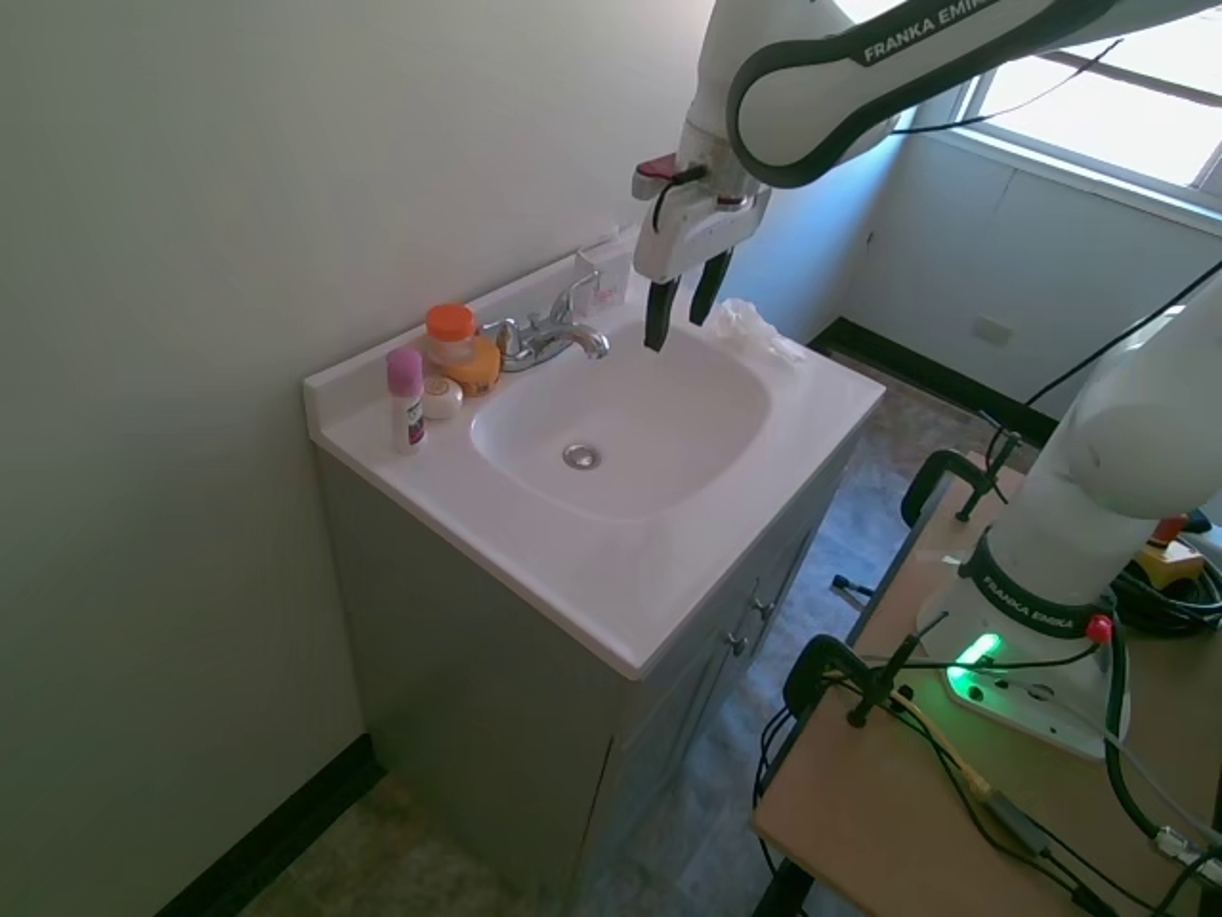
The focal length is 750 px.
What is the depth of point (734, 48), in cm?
62.0
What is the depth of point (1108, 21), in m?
0.469
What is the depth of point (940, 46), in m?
0.488
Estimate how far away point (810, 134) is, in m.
0.539
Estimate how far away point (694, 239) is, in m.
0.709
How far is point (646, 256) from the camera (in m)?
0.693
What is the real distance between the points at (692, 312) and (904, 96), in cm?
37.4
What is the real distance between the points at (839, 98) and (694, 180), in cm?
17.4
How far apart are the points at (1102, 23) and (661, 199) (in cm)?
32.5
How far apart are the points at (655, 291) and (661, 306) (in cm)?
1.7
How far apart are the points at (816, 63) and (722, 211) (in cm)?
21.7
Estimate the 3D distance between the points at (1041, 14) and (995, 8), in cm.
2.7
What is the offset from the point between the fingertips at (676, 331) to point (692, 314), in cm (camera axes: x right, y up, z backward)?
2.0, 2.4, -2.6
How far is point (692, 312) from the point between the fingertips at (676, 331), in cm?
4.1
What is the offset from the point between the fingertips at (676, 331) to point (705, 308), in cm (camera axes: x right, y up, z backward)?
3.3, 2.8, -1.2
